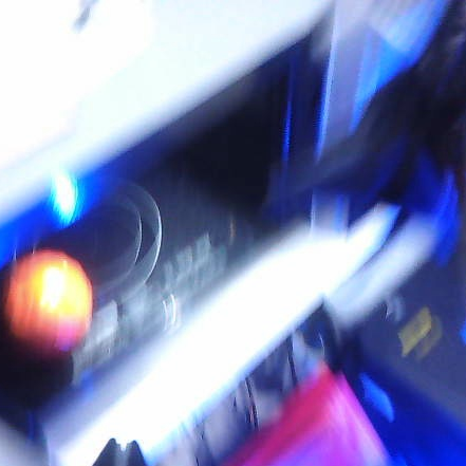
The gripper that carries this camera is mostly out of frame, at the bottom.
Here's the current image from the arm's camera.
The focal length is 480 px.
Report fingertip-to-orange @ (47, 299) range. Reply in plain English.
Around 30.3 cm to the orange @ (47, 299).

